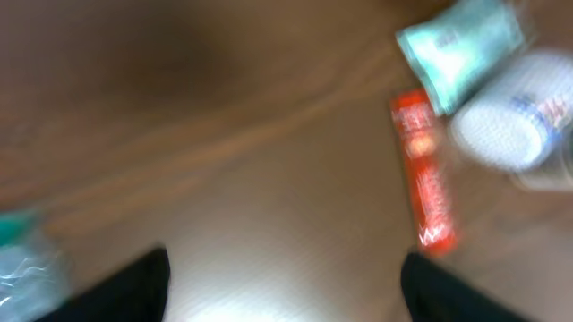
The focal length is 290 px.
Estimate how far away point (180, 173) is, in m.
0.230
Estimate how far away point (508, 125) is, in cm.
26.4
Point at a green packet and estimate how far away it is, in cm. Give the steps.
Location: (454, 46)
Edges: (418, 76), (518, 23)
Size in the image = √((518 - 418)² + (76 - 23)²) = 113 px
True size ≈ 10.6 cm
Distance from the camera = focal length × true size / size in the image = 290 × 10.6 / 113 = 27.2 cm
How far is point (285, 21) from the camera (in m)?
0.258
